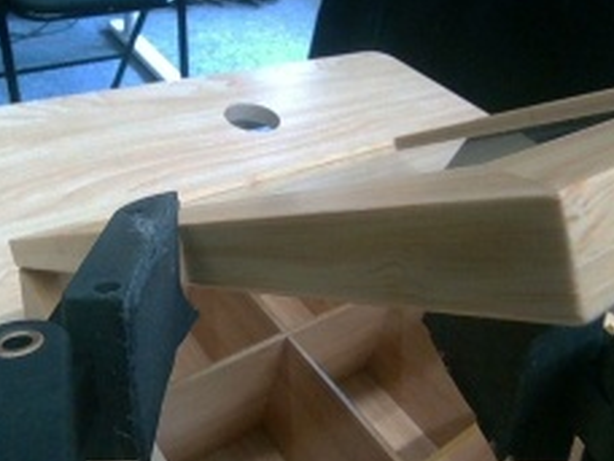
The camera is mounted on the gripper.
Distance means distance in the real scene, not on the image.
From the point at (33,270) to the point at (297,49) it is 80.4 in.
From the point at (214,424) to the point at (294,141) it is 11.8 in.
From the point at (389,1) to the point at (28,241) it is 54.5 in.
In the comparison between the point at (214,424) and the point at (294,141), the closer to the camera is the point at (214,424).
